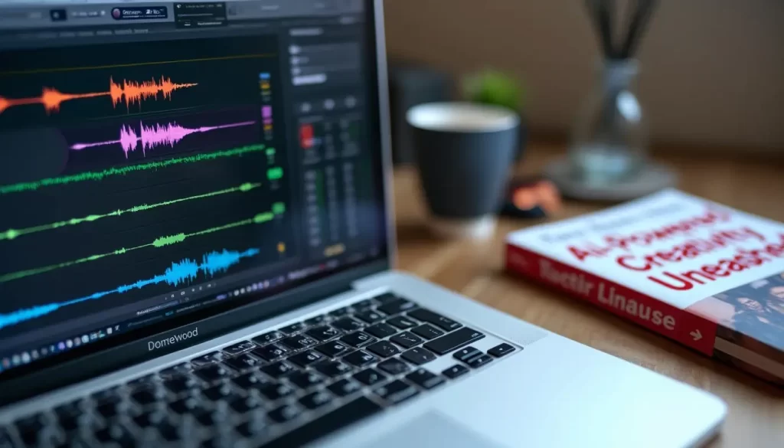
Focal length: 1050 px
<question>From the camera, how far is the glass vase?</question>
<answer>In camera coordinates, the glass vase has a depth of 82 cm.</answer>
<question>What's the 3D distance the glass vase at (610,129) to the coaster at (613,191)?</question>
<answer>A string stretched from the glass vase at (610,129) to the coaster at (613,191) would measure 5 cm.</answer>
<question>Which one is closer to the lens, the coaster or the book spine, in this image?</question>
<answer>The nearer to the camera, of the coaster and the book spine, is the book spine.</answer>
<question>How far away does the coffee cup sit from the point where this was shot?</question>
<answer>The picture puts the coffee cup at a depth of 73 cm.</answer>
